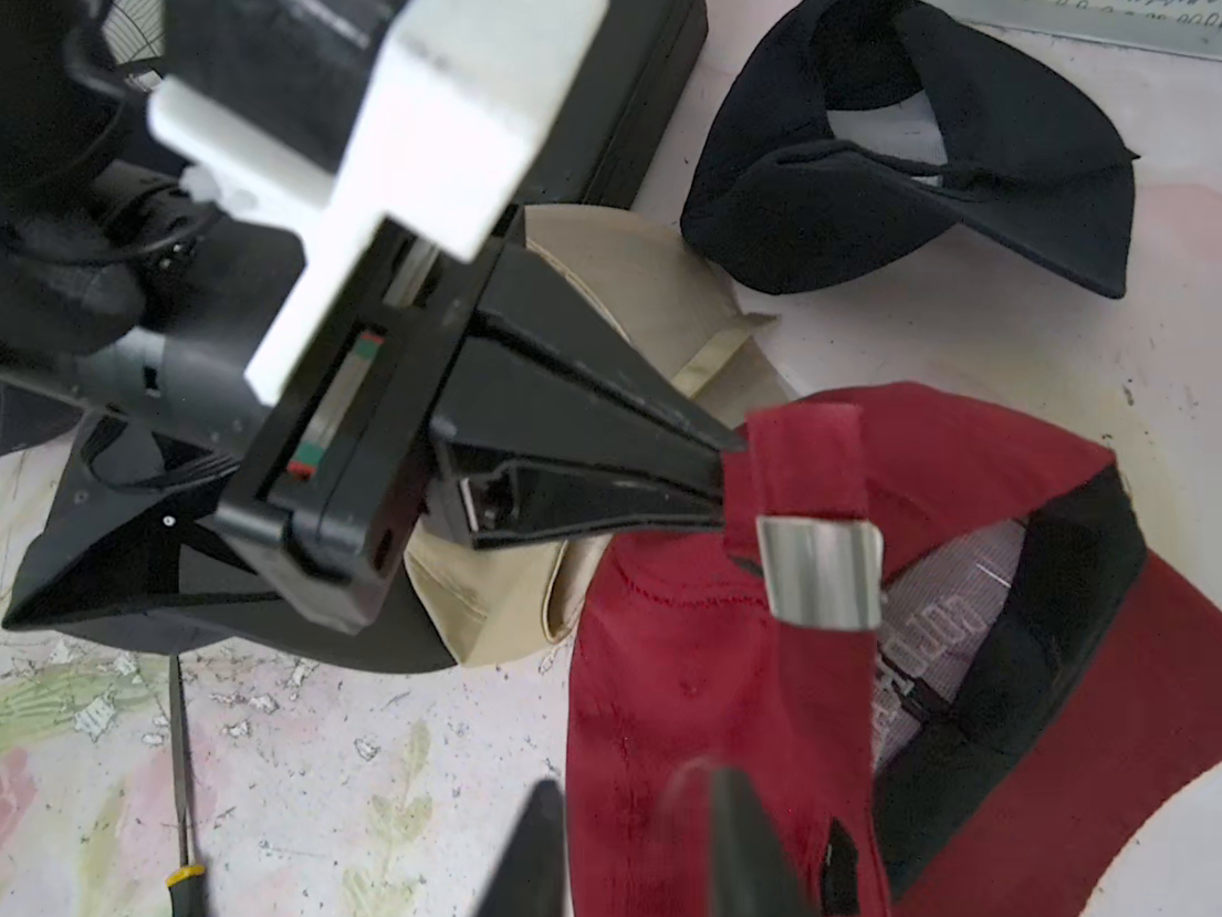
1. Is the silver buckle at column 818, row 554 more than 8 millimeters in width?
Yes
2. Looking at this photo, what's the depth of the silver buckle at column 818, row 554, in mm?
118 millimeters or so.
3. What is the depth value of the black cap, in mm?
That's 318 millimeters.
